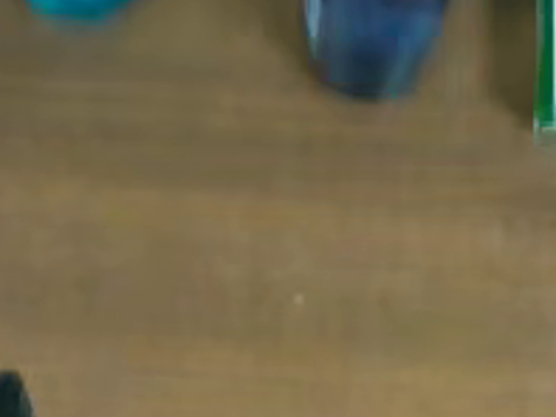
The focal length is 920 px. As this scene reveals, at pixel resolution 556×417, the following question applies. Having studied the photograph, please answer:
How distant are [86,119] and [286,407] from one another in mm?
109

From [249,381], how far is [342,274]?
0.04 m

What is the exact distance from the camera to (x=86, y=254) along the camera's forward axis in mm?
291

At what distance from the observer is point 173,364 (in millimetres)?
281

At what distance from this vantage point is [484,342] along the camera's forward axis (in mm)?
286

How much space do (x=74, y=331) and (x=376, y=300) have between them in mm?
86

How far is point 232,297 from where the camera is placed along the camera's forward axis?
28.8 centimetres

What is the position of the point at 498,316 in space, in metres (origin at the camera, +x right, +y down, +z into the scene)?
(0.070, 0.035, 0.289)

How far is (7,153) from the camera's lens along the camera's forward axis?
30.1cm

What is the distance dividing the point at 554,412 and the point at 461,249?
0.191 ft

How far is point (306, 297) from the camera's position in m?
0.29

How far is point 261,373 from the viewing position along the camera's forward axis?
0.922 feet

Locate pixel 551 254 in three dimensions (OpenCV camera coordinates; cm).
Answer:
(9.0, 1.6, 29.7)

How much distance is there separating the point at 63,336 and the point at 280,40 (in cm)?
11.5

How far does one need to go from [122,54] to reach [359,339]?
12.0 cm

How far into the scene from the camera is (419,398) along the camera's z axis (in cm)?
28.0

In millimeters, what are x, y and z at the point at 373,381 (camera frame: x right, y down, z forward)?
(29, 51, 281)

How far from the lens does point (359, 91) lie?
12.08 inches
